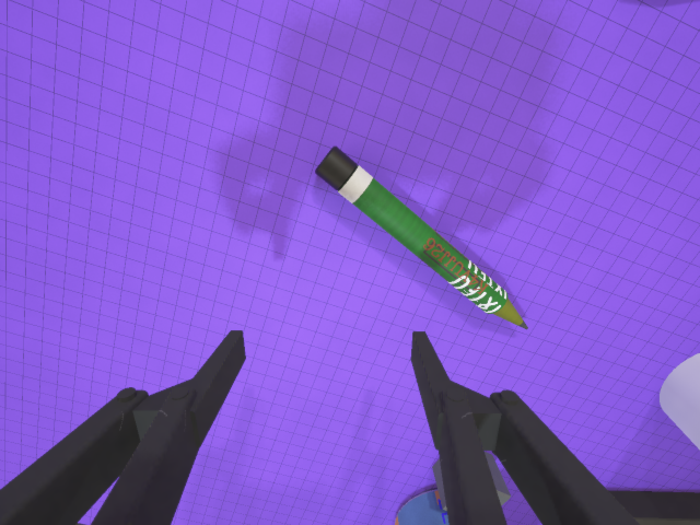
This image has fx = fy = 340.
<question>Straight-line distance, the point at (535, 123) to the marker at pixel (415, 234)? Measure in millimetres.</question>
<answer>77 mm</answer>
<question>From this vantage point, how far off is the marker at pixel (415, 234)? Measure in millimetres.</question>
<answer>163 mm</answer>
<question>Let me know how far beyond the point at (76, 185) the point at (78, 406) sits along the viewing direction. Measure in millimetres.</question>
<answer>49 mm</answer>
<question>Measure how far the point at (317, 351) and the point at (193, 223) are from each other. Measure in millimetres.</question>
<answer>101 mm</answer>
